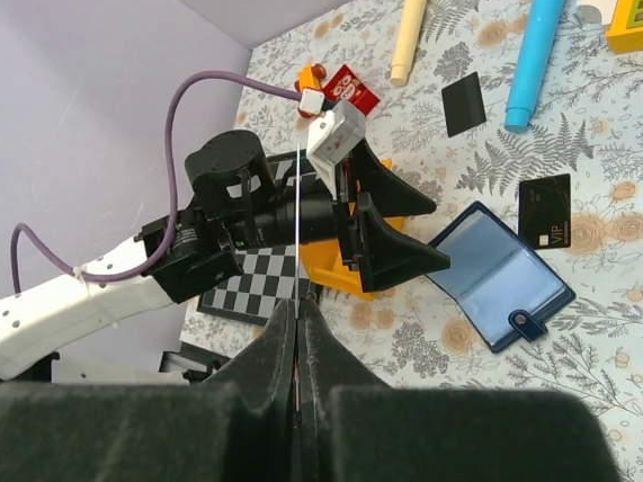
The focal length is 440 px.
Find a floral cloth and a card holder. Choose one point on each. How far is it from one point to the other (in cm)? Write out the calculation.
Floral cloth: at (596, 130), depth ≈ 47.2 cm
Card holder: at (508, 292), depth ≈ 48.4 cm
Difference across the image ≈ 19.8 cm
Depth difference = 48.4 - 47.2 = 1.2 cm
Straight-line distance = √(difference across the image² + depth difference²) = √(19.8² + 1.2²) = 19.8 cm
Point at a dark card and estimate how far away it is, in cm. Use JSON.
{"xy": [545, 214], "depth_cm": 48.7}
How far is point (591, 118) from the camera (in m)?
0.479
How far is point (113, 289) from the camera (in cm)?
40.1
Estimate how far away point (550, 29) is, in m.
0.513
